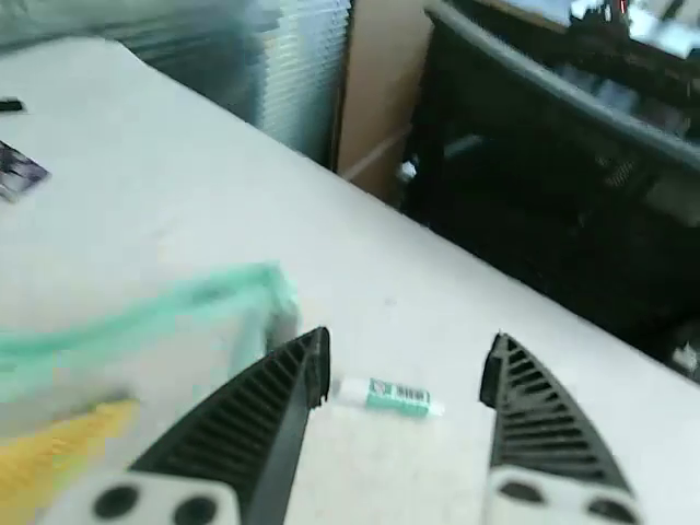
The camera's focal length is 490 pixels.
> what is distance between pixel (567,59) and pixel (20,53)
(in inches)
44.2 in.
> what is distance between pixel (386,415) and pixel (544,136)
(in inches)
13.4 in.
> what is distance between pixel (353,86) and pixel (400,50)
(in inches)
8.7 in.
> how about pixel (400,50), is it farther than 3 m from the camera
No.
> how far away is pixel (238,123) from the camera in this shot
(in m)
0.615 m.
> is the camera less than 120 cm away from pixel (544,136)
Yes.
